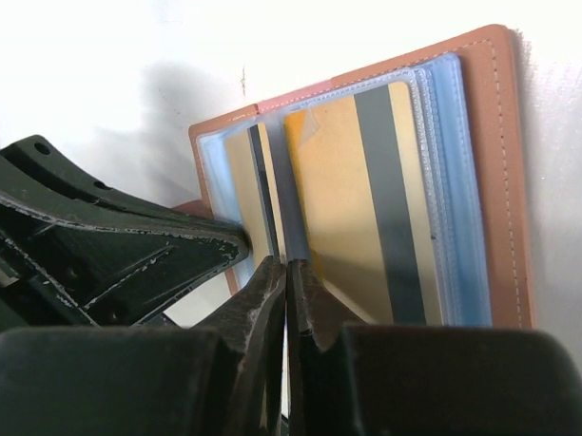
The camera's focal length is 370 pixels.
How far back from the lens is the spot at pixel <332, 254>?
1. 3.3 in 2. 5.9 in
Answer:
2.
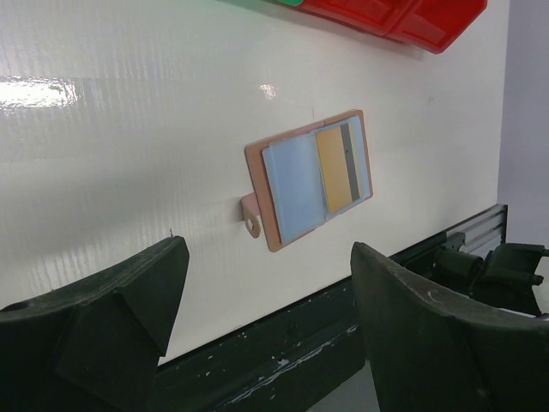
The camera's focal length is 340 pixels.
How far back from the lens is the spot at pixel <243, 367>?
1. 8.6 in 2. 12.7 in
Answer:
2.
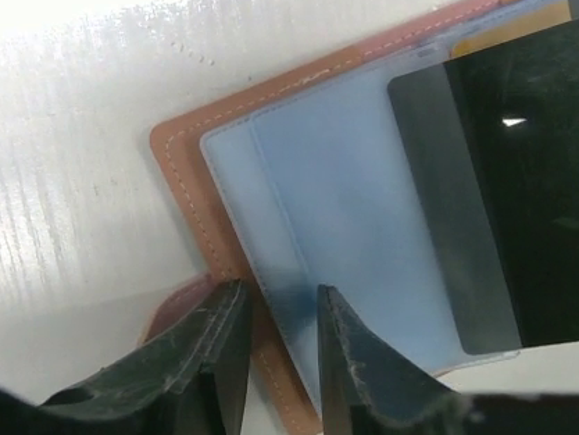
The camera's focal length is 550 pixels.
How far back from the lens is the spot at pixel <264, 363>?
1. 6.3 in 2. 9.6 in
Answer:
1.
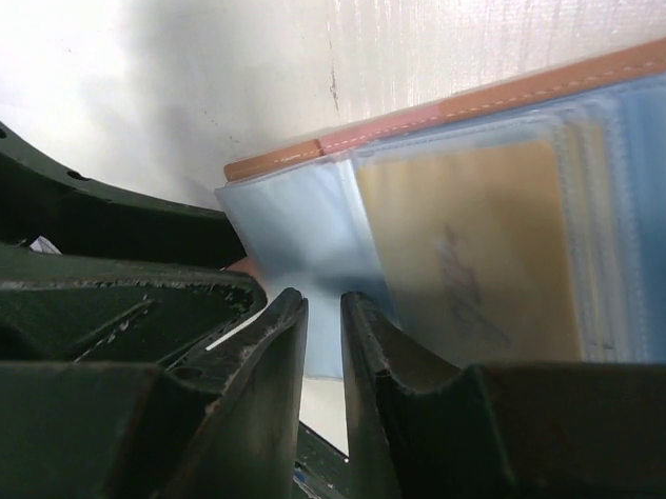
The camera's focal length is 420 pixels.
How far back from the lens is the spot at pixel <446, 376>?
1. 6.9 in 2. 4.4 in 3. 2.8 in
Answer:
3.
